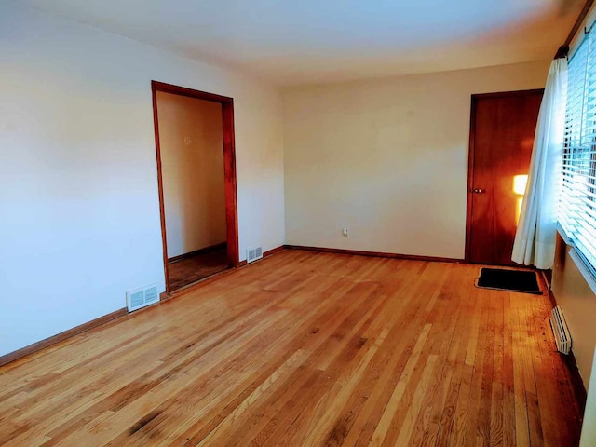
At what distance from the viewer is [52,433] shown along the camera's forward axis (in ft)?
6.63

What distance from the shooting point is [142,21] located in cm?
305

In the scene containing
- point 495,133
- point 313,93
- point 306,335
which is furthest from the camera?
point 313,93

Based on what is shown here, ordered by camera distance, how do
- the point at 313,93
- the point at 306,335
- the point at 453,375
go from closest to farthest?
the point at 453,375 → the point at 306,335 → the point at 313,93

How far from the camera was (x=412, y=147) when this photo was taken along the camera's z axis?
5156mm

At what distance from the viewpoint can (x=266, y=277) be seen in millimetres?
4633

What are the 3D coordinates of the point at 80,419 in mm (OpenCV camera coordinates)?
(-1147, 1034, 2127)

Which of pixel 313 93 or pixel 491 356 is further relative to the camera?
pixel 313 93

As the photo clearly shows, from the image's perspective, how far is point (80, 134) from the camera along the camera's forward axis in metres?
3.13

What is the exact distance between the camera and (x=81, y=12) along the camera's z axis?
2855mm

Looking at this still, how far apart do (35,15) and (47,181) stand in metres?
1.14

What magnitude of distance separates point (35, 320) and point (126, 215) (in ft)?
3.51

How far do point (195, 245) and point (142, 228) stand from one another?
2.19 metres

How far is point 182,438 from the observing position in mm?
1958

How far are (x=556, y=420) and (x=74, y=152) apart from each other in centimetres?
354

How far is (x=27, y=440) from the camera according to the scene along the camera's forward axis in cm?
198

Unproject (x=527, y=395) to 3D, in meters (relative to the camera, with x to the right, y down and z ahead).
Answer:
(1.27, 0.95, 2.24)

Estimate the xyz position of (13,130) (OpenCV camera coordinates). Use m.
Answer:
(-1.91, -0.62, 2.70)

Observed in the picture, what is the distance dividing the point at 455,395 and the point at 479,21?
273 cm

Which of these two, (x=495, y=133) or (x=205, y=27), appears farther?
(x=495, y=133)

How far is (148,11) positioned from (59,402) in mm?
2592

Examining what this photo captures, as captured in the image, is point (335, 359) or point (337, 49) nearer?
point (335, 359)

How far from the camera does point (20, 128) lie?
9.00 ft
